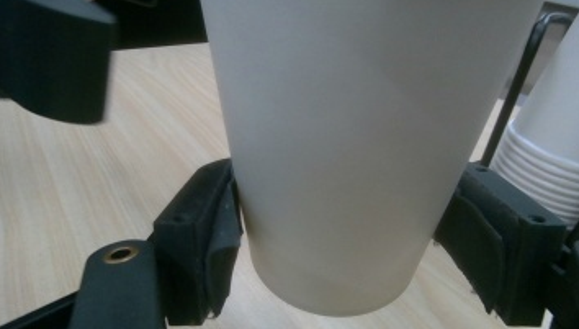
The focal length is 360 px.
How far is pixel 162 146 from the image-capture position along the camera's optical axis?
0.289 meters

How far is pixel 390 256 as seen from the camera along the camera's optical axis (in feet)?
0.252

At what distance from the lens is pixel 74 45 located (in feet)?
0.199

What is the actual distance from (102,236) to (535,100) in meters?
0.272

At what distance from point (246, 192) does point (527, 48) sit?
0.199m

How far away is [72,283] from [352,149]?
18.0 centimetres

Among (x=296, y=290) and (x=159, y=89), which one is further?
(x=159, y=89)

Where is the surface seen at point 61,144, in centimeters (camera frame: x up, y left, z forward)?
(1.5, 17.4, 27.9)

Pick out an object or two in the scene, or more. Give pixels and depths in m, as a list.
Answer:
- cup [354,110]: 0.051 m

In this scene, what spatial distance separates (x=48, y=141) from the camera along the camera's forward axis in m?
0.282

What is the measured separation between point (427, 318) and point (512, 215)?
130 millimetres

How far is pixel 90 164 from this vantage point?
261 millimetres

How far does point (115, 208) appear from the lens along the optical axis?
8.91 inches

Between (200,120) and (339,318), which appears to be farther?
(200,120)

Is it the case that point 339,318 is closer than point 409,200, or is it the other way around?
point 409,200

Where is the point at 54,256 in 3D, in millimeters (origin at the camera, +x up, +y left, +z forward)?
(-48, 123, 193)

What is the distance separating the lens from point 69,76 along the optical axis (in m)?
0.063

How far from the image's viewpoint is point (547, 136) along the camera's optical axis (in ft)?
0.674
